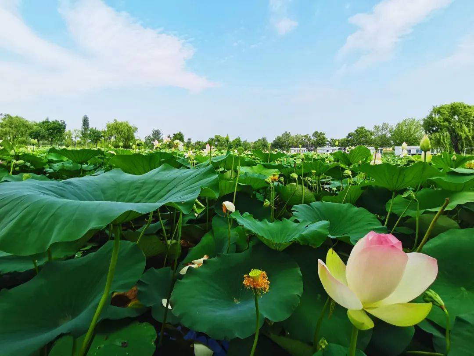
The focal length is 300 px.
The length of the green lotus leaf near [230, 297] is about four hundred fifty-two millimetres.
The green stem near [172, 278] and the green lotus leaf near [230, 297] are two hundred twenty-nine millimetres apart.
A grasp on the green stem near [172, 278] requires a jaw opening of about eleven millimetres.
